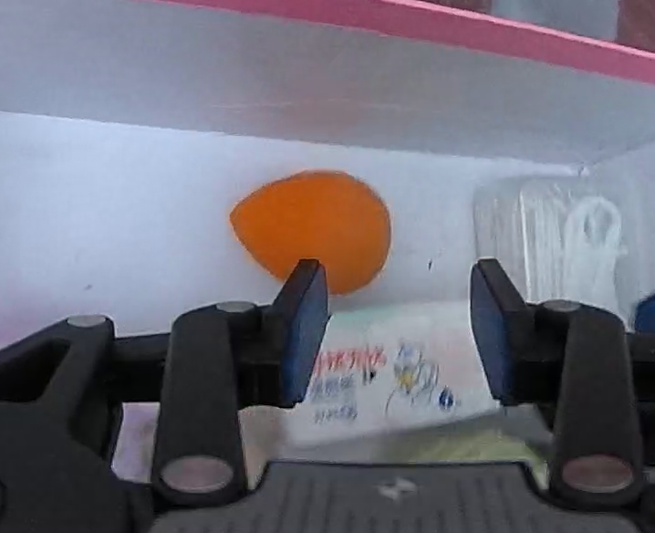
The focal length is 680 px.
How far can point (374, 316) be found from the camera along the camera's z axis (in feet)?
0.740

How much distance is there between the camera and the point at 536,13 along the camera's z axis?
25.7 cm

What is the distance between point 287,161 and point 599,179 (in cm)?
12.8

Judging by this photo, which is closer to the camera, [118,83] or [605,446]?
[605,446]

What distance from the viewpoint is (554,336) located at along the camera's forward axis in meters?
0.108

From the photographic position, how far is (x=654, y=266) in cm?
24.7

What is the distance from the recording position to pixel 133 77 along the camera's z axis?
182mm

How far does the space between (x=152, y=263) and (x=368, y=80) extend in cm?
9.4

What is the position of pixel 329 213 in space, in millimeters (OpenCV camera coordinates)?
(1, -18, 226)

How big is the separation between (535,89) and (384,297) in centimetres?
9.4

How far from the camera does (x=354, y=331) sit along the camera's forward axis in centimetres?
22.2

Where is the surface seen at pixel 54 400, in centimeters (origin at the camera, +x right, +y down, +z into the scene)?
(-3.3, 1.8, 7.8)

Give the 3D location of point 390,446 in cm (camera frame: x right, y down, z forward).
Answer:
(2.0, 6.1, 22.3)

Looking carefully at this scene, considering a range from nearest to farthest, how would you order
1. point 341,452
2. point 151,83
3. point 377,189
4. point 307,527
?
point 307,527 → point 151,83 → point 341,452 → point 377,189

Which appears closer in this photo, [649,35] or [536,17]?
[649,35]

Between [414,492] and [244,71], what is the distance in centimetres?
13.8

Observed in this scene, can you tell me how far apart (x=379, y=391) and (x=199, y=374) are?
14.0 centimetres

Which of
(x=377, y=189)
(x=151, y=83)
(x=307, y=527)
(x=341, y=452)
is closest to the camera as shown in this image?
(x=307, y=527)

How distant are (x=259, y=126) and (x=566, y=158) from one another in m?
0.128

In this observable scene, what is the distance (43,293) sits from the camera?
209 millimetres

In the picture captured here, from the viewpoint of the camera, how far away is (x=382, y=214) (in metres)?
0.235

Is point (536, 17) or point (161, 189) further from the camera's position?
point (536, 17)

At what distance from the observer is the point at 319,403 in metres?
0.215
